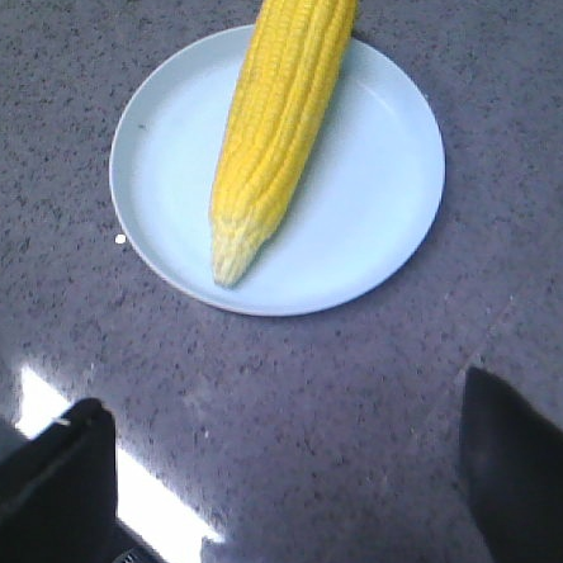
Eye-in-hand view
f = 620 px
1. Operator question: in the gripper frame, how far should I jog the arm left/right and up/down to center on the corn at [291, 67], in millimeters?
right 1 mm and up 54 mm
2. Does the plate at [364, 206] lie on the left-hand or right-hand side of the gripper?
right
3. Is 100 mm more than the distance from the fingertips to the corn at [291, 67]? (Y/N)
N
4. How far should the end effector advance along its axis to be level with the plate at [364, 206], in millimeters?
246 mm
